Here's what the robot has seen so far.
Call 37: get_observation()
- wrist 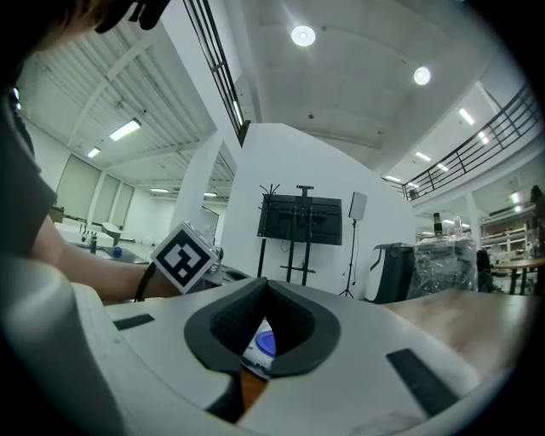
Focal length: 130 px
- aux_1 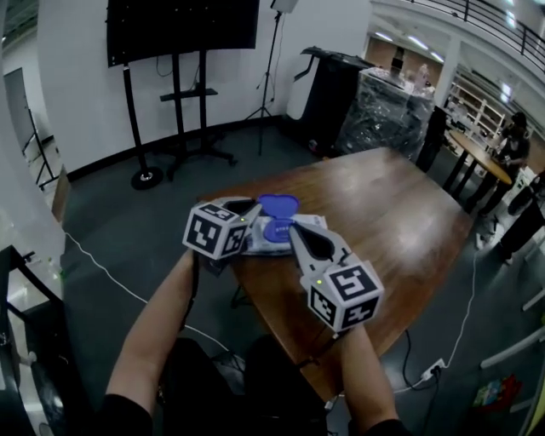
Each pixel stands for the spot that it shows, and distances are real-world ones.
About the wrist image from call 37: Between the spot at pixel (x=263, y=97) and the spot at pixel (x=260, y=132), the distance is 6.4 ft.
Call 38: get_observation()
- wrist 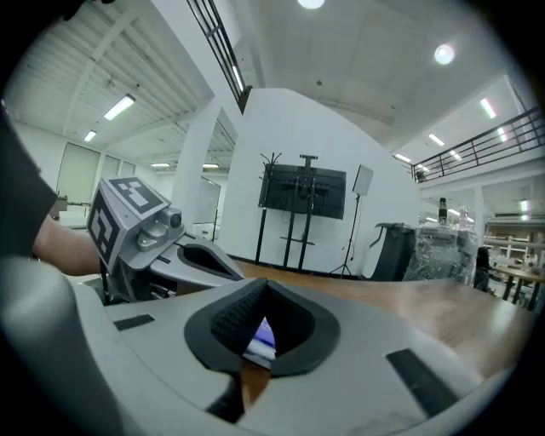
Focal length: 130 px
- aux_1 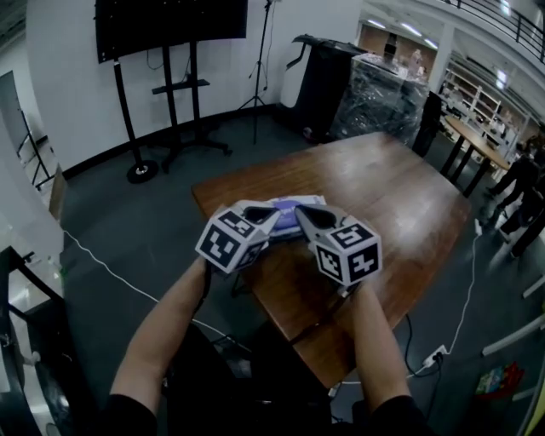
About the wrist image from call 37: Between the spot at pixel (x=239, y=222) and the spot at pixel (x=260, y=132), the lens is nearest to the spot at pixel (x=239, y=222).
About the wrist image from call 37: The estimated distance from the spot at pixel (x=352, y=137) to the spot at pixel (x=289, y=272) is 20.1 ft.
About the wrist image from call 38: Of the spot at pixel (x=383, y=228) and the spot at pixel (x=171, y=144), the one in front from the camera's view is the spot at pixel (x=383, y=228).
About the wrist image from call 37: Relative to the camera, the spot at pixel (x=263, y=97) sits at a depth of 10.4 ft.
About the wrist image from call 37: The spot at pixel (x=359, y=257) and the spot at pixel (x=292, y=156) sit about 7.2 ft from each other.
